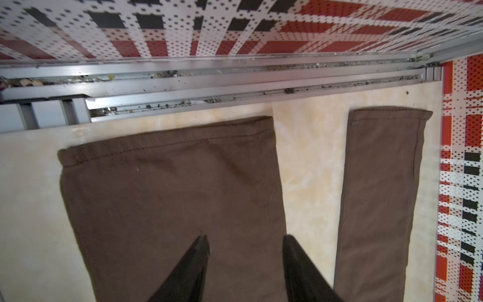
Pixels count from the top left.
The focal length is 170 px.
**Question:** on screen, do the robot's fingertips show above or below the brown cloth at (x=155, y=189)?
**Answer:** Below

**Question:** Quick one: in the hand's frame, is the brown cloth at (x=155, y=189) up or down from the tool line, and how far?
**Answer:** 3.1 cm down

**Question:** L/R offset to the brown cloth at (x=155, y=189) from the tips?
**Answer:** 9.6 cm left

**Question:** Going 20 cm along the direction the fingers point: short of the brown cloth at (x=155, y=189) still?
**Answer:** No

